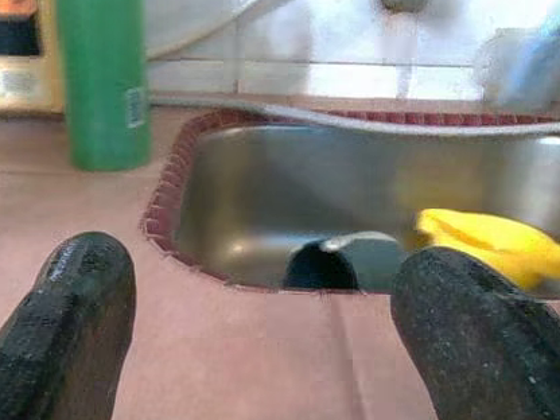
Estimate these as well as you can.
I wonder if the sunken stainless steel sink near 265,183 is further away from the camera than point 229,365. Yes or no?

Yes.

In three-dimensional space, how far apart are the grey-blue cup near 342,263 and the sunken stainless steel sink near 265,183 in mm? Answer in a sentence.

A string stretched from the grey-blue cup near 342,263 to the sunken stainless steel sink near 265,183 would measure 146 mm.

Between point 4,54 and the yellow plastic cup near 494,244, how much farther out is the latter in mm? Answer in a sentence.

From the viewpoint, the yellow plastic cup near 494,244 is farther than point 4,54 by approximately 130 mm.

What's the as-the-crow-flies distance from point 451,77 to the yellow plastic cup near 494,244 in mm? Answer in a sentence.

A string stretched from point 451,77 to the yellow plastic cup near 494,244 would measure 208 mm.

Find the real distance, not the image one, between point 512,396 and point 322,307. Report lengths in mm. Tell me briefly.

Straight-line distance, point 512,396 to point 322,307: 178 mm.

